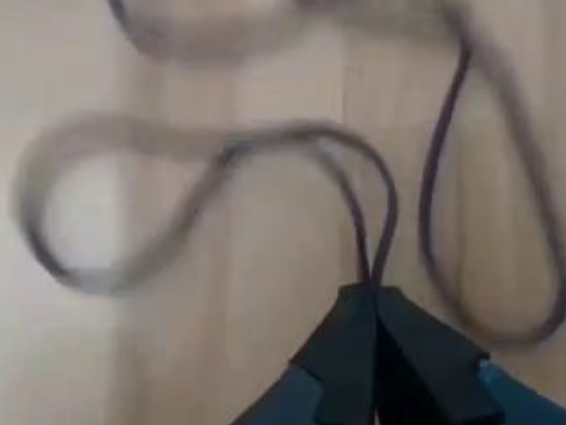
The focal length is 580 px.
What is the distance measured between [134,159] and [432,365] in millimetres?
77

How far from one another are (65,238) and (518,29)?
109 mm

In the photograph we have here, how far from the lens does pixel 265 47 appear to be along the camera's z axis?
0.416 feet

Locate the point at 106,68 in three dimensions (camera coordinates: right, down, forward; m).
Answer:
(-0.037, -0.030, 0.125)

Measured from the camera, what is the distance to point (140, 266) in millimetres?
120

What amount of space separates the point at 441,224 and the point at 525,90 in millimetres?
37

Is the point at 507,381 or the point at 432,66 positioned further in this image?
the point at 432,66

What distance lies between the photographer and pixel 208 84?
12.5 centimetres

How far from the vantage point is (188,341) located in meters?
0.118

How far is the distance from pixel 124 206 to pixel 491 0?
3.69 inches

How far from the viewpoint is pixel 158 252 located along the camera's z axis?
0.120 metres

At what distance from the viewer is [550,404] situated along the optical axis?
6.3 centimetres

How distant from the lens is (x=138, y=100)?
12.4 centimetres

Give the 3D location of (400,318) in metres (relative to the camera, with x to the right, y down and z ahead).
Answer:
(0.018, 0.016, 0.089)

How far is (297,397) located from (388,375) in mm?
23

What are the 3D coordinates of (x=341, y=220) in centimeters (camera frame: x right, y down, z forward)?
(1.3, 0.2, 12.2)

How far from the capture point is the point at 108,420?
11.5cm

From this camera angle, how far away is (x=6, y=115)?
0.402 feet

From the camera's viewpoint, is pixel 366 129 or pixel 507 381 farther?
pixel 366 129
